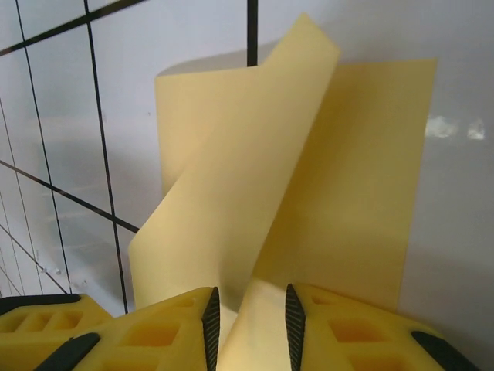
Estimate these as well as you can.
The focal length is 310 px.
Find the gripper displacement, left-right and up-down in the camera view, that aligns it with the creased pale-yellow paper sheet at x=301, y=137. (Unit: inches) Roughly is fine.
right 0, up 2
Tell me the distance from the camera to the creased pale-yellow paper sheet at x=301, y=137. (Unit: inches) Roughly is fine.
3
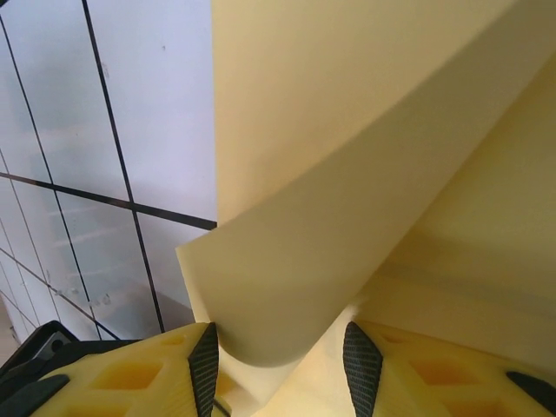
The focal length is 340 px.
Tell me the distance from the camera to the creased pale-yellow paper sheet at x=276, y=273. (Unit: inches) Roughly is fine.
4
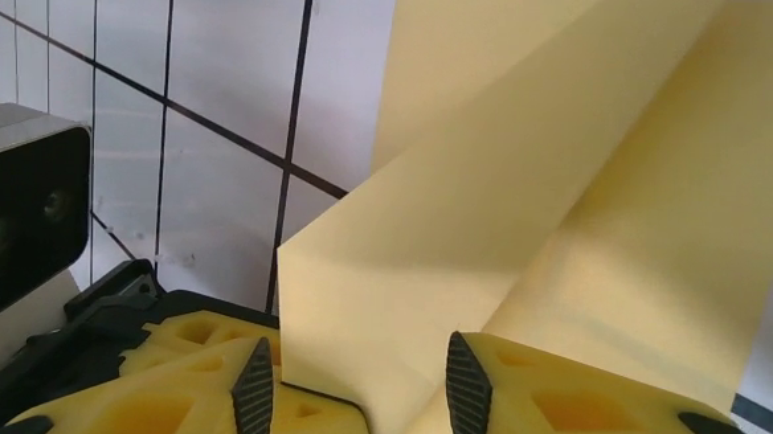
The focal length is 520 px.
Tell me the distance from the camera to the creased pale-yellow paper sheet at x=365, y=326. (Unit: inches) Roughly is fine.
5
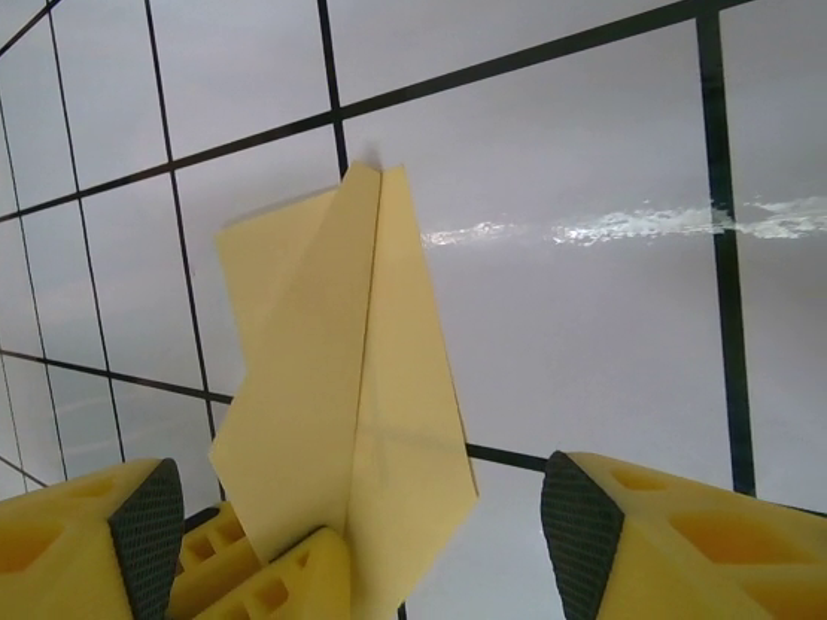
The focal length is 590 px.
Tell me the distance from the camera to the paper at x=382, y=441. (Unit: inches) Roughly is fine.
7
